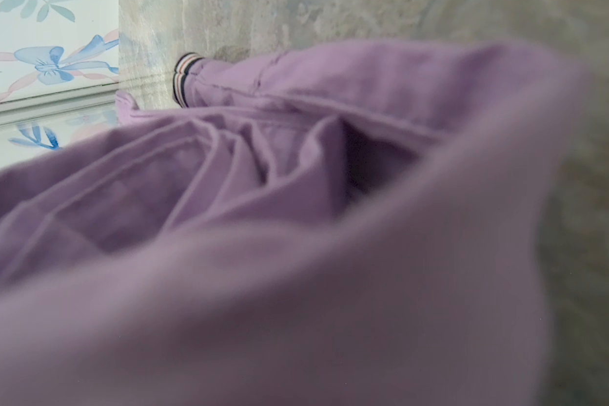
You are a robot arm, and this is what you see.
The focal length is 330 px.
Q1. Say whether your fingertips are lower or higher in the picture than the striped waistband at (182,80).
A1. Lower.

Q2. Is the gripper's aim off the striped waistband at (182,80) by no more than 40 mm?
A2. No.

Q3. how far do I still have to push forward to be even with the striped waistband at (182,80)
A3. 98 mm.

